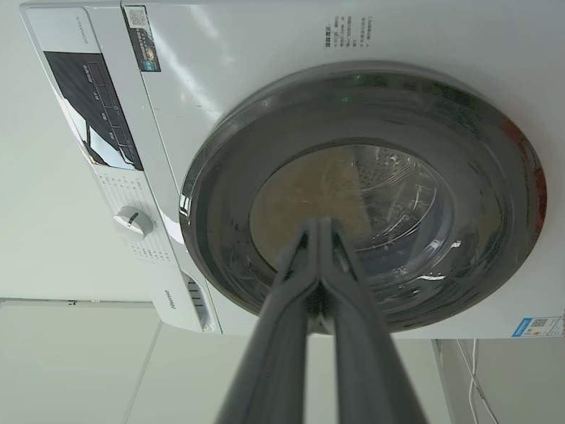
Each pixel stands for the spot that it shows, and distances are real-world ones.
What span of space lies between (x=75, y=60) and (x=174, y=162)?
0.155 meters

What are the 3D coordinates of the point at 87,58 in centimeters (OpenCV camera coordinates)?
(-21.7, -17.2, 40.9)

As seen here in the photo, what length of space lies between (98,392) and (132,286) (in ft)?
1.390

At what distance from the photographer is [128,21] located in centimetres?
37.2

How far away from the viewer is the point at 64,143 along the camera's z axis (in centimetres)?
117.5

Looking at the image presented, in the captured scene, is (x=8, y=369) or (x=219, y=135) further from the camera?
(x=8, y=369)

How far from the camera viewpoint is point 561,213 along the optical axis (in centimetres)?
46.7

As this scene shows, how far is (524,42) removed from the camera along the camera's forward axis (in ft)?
1.101

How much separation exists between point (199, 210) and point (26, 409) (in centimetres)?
140.3

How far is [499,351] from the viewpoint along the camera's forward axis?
39.76 inches

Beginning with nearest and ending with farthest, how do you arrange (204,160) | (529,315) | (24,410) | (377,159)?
(204,160)
(377,159)
(529,315)
(24,410)

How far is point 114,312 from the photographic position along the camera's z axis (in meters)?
1.686

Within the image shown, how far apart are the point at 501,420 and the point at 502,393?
8.7 centimetres

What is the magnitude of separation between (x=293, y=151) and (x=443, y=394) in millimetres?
1245

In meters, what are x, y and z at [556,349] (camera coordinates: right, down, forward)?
(0.626, 0.317, 0.745)

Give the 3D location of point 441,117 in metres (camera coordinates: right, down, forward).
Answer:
(0.165, -0.099, 0.353)

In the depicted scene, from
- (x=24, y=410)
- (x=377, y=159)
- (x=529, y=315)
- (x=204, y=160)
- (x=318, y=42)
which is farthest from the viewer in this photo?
(x=24, y=410)

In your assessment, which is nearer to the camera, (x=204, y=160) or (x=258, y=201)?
(x=204, y=160)

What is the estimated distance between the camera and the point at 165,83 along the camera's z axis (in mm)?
409

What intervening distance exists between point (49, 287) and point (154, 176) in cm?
153.7

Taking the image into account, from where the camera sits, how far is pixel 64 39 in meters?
0.401

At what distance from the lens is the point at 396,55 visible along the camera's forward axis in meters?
0.360
